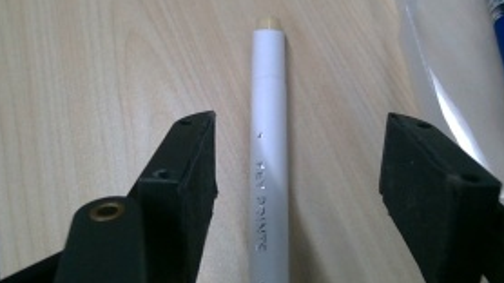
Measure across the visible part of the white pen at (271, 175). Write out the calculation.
Actual size ≈ 1.3 cm
Edge pixels: (251, 175), (289, 175)
Size in the image = 289 − 251 = 38 px
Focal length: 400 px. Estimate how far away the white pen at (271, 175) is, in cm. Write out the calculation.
Distance from the camera = focal length × actual size / size in the image = 400 × 1.3 / 38 = 13.7 cm
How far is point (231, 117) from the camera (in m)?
0.15
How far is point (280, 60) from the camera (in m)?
0.15
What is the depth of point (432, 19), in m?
0.16
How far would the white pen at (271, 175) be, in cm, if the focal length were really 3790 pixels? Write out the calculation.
Distance from the camera = focal length × actual size / size in the image = 3790 × 1.3 / 38 = 129.7 cm
